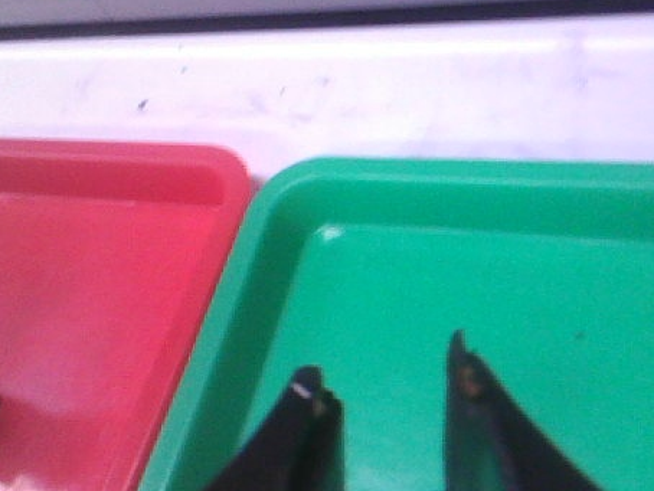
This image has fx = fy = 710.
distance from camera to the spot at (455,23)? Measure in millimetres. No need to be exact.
about 414 mm
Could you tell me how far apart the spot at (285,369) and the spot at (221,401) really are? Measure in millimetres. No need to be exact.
about 34 mm
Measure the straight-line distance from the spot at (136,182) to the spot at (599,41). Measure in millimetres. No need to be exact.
about 268 mm
